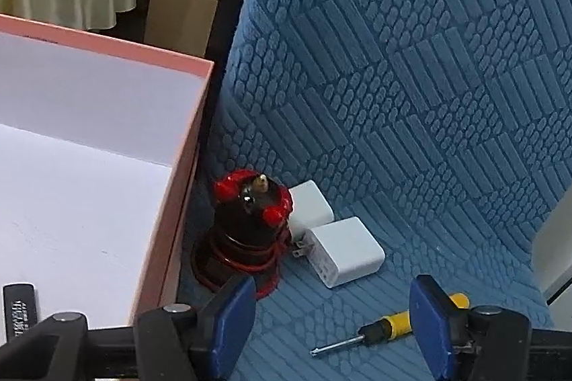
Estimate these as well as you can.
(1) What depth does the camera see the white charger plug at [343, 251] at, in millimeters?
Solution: It's 414 mm away.
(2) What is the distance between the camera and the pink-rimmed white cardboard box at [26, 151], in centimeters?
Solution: About 39.8 cm from the camera.
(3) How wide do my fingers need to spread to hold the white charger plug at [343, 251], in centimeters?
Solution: I'd estimate 5.9 cm.
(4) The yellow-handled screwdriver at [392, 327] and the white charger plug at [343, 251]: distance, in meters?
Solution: Best guess: 0.074 m.
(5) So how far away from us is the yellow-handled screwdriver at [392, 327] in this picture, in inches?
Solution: It's about 15.2 in away.
